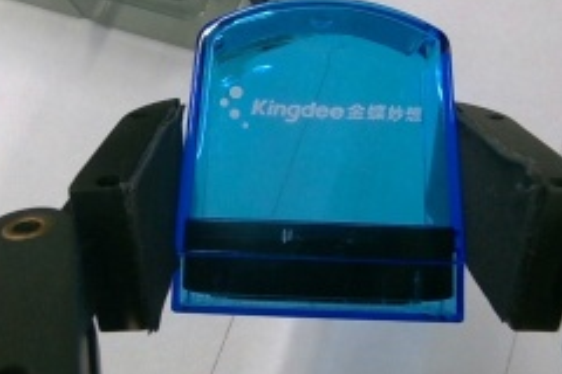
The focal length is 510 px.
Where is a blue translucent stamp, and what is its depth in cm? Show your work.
Location: (317, 234)
Endpoints: (317, 317), (328, 1)
Span in the image = √((328 − 317)² + (317 − 1)²) = 316 px
Real span ≈ 6.1 cm
Distance = focal length × real span ÷ span in the image = 510 × 6.1 ÷ 316 = 9.8 cm
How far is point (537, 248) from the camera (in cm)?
8.0
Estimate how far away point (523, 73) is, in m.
0.195
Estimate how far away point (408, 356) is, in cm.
17.3
